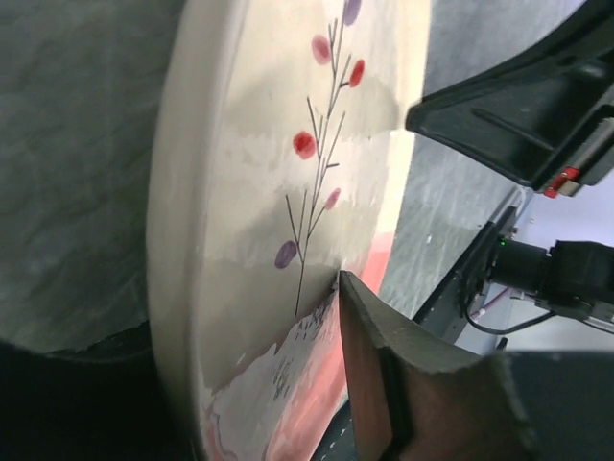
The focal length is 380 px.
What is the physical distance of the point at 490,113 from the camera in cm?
20.4

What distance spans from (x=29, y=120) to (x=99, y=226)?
3.3 cm

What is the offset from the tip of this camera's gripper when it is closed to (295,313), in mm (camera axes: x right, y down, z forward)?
(2, 10, -22)

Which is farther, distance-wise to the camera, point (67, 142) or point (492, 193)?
point (492, 193)

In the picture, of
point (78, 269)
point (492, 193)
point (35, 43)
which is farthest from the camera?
point (492, 193)

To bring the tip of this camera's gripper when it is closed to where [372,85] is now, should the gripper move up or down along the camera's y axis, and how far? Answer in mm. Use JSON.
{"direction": "up", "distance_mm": 78}

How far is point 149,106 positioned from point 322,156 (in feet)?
0.182

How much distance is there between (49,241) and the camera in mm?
102

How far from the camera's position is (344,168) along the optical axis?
0.478 ft

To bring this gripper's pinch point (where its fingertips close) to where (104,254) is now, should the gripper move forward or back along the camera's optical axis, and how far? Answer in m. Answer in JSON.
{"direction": "back", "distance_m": 0.034}

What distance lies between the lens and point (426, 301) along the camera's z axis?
0.390m

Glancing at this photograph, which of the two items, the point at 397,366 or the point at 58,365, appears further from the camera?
the point at 397,366

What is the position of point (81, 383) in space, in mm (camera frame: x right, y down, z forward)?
(-28, 19, 46)

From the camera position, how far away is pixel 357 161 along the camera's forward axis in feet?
0.520

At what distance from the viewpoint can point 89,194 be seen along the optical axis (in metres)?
0.107

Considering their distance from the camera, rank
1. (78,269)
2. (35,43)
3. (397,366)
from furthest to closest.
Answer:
(78,269), (35,43), (397,366)

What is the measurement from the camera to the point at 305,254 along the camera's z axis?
0.410 ft

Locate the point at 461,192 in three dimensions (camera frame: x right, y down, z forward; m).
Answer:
(0.153, -0.040, 0.366)

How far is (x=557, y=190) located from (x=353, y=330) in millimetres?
167

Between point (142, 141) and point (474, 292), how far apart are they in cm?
45.6

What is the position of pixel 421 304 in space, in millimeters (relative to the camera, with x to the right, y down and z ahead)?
(112, 70, 363)

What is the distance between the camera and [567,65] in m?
0.182

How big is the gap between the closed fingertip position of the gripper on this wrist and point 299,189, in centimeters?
4.9

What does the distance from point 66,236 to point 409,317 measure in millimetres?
300

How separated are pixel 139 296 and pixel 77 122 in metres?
0.059

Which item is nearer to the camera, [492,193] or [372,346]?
[372,346]

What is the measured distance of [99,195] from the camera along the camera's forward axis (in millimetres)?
109
